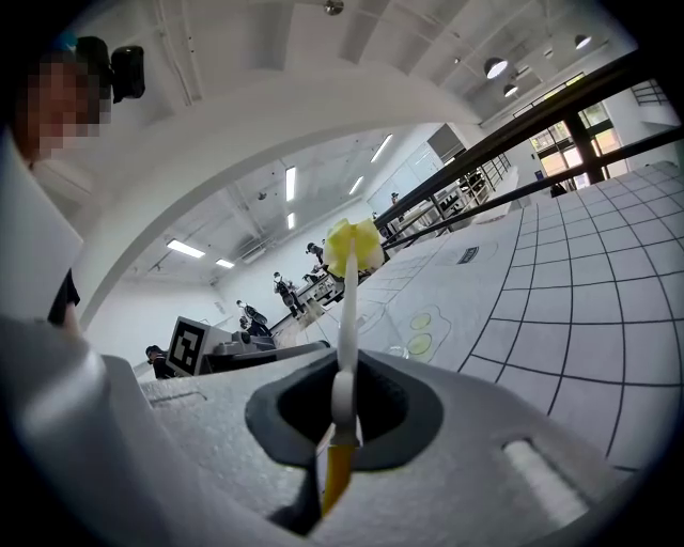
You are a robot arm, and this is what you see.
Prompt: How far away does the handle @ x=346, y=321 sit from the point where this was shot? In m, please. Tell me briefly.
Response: Along the camera's viewing axis, the handle @ x=346, y=321 is 0.098 meters out.

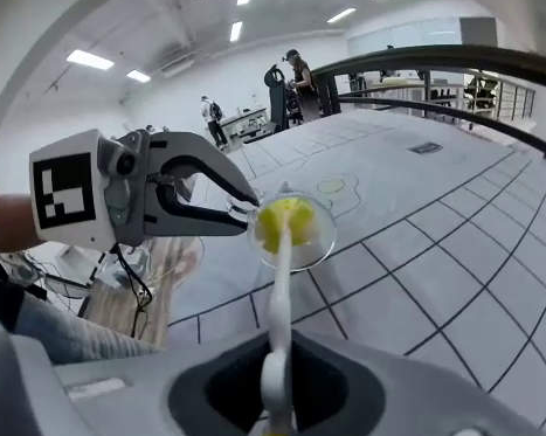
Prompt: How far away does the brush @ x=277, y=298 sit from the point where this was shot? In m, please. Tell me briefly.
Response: Along the camera's viewing axis, the brush @ x=277, y=298 is 0.093 meters out.

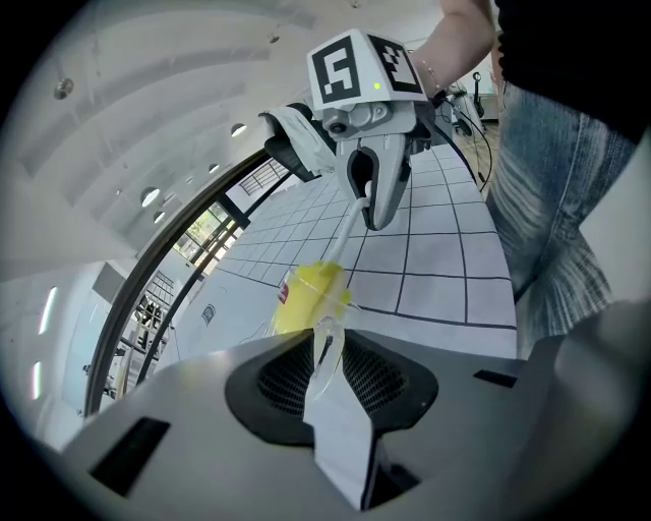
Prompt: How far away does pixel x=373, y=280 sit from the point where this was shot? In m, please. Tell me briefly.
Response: Along the camera's viewing axis, pixel x=373, y=280 is 0.187 meters out.

